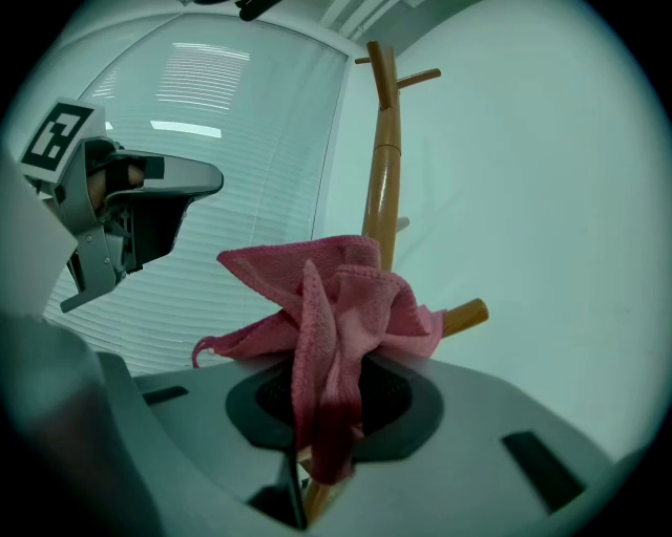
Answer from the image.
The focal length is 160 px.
Distance of the point at <327, 142> relative to the point at <190, 252>? Use mm. A rough figure will do. Answer in JSON.
Answer:
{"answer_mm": 505}
What's the distance from my viewpoint to the point at <285, 291>? Use mm. A rough figure will do. Answer in JSON.
Answer:
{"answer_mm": 96}
Estimate depth: the point at <190, 252>. Use mm. A rough figure will do. Answer in JSON.
Answer:
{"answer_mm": 300}
